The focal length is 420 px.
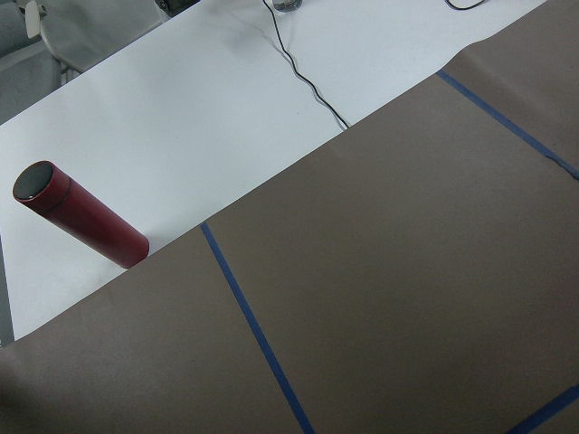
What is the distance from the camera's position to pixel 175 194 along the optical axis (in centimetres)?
76.9

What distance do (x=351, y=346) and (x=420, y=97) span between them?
357 millimetres

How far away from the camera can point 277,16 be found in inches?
37.14

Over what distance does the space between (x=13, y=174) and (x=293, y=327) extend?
2.604 feet

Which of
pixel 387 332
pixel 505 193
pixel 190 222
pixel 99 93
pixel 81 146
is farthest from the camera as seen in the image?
pixel 99 93

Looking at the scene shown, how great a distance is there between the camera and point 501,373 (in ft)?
1.320

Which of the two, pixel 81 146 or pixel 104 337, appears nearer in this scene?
pixel 104 337

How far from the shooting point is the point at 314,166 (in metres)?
0.582

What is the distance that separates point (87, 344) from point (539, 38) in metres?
0.738

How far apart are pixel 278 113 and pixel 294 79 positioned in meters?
0.089

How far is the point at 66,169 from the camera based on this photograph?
887 mm

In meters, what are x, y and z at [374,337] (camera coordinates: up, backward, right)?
(-0.127, -0.451, 0.091)

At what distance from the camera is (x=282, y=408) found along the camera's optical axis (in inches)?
17.38

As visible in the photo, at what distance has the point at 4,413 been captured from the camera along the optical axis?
0.527 m

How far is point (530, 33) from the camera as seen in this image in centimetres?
59.0

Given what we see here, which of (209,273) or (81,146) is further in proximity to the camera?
(81,146)

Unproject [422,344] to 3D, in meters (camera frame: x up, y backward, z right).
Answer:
(-0.130, -0.434, 0.137)

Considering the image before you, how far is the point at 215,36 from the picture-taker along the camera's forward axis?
0.970 meters

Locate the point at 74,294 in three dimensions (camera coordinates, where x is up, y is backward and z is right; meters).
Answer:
(-0.129, -0.725, -0.371)

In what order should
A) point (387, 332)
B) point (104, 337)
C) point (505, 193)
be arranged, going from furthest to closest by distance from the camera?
1. point (104, 337)
2. point (505, 193)
3. point (387, 332)

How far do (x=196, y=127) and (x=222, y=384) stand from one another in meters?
0.534

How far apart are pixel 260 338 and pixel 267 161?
1.165ft
